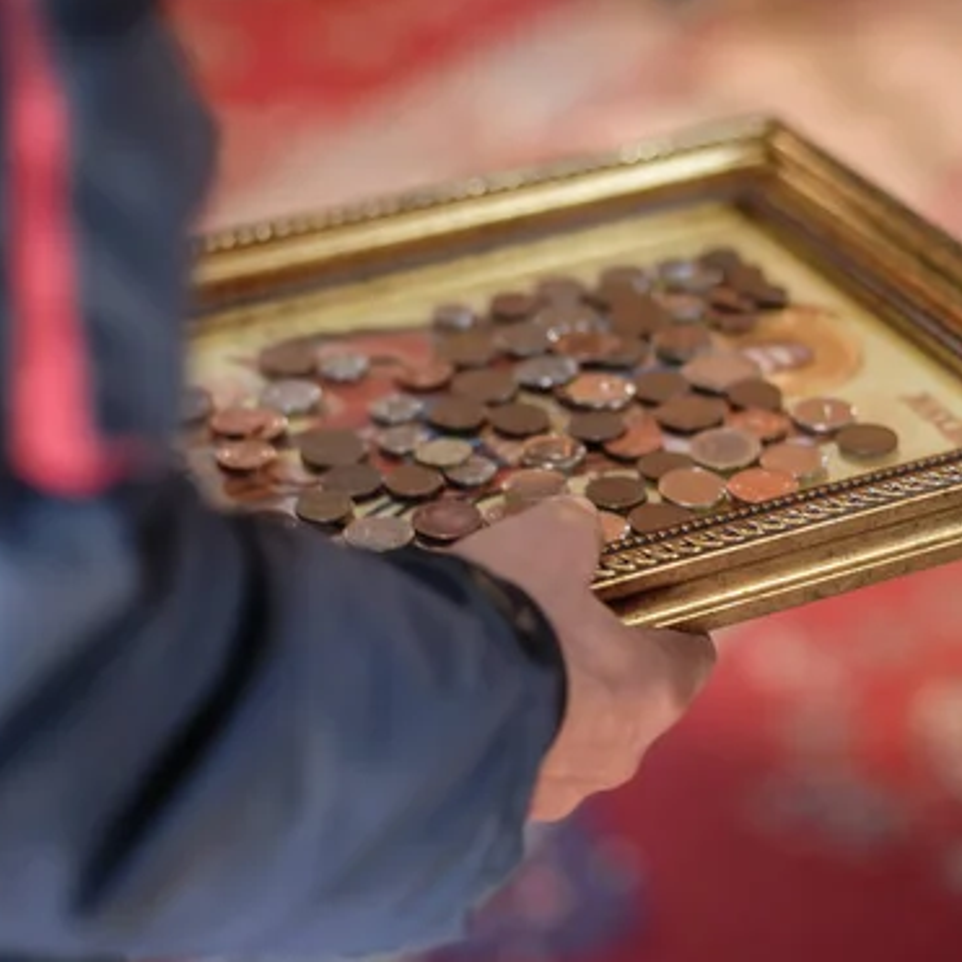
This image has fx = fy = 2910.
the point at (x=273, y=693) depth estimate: 60.7 cm
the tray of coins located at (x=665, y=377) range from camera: 84.5 cm
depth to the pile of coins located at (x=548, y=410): 83.7 cm
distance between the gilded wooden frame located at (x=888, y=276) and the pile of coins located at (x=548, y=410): 11.9 cm
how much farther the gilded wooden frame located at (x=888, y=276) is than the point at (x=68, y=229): 32.8 cm
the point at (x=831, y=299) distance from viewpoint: 88.9 cm
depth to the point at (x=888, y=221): 89.4 cm
